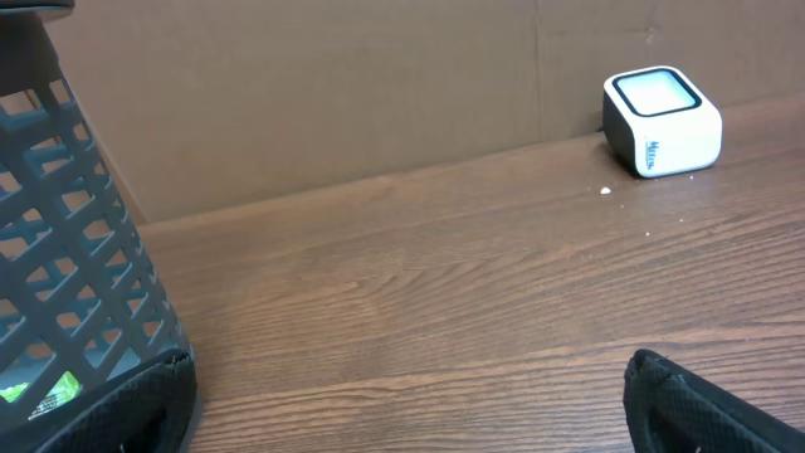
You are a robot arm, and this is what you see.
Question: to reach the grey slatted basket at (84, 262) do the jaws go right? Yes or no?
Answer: No.

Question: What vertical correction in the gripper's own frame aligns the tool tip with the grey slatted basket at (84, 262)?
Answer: 4.2cm down.

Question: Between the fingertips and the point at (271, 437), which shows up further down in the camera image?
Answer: The point at (271, 437).

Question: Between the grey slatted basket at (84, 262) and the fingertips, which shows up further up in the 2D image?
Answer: The grey slatted basket at (84, 262).

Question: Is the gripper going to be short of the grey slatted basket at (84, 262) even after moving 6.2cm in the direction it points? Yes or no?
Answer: Yes.

